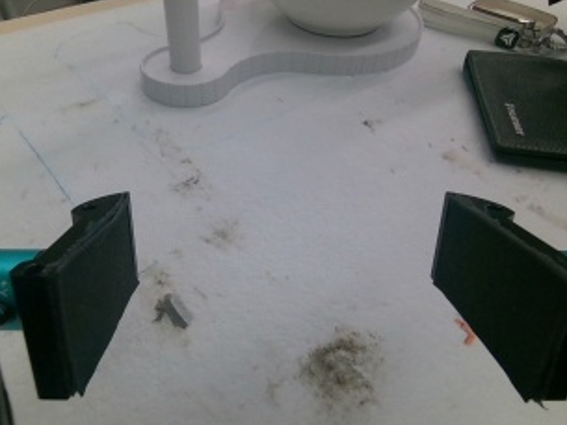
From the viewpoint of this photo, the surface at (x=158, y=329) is 14.9cm away.
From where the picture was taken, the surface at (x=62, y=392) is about 6.8cm away.
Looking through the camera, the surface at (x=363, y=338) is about 15.7cm away.
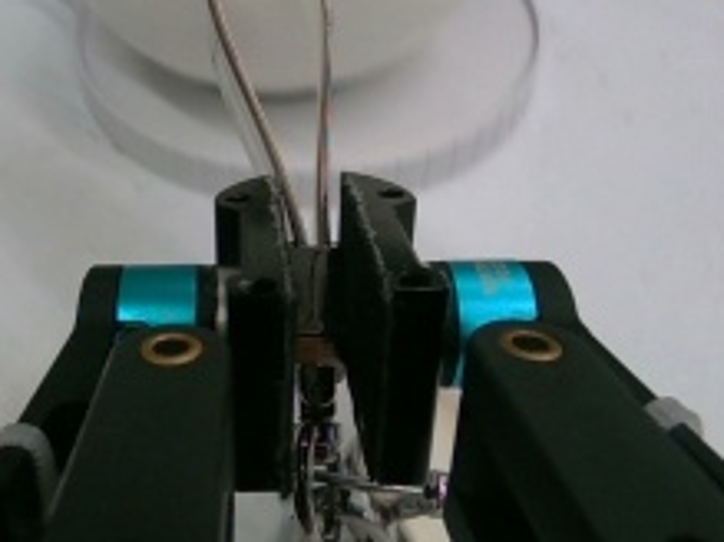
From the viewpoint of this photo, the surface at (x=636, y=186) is 24.0cm away.
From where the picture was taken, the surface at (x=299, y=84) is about 21.2cm away.
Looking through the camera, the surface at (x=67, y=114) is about 23.6cm away.
